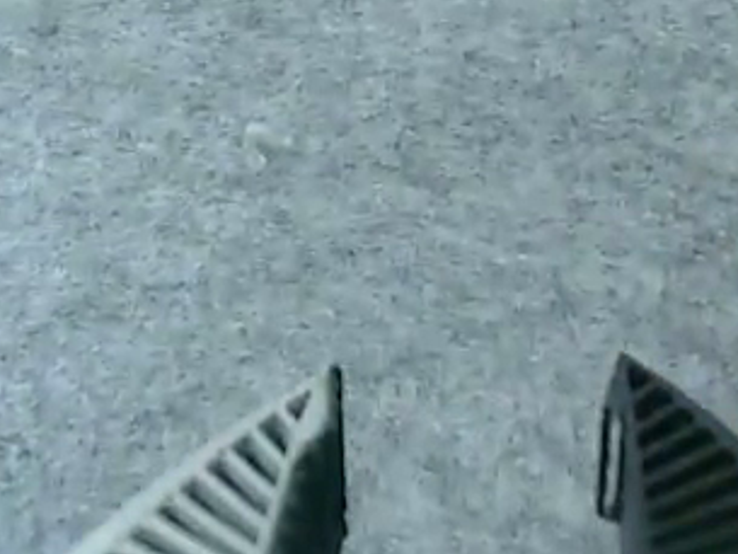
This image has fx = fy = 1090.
What distance is there between the spot at x=68, y=255 and the spot at x=376, y=76 in millimetres? Answer in a sentence.
Answer:
I'd say 97 mm.
Find the real distance, not the image one, between the spot at x=669, y=25 and the spot at x=695, y=247. (in millimetres) Tell me briefly.
Answer:
Around 89 mm, point to point.
Distance of the spot at x=66, y=381 relative to the spot at x=272, y=139 in millimetres? Answer in a sentence.
Answer:
That's roughly 83 mm.
Need depth of the spot at x=669, y=25 from the camera. (in millimetres) Tell me briefly.
Answer:
Roughly 318 mm from the viewpoint.
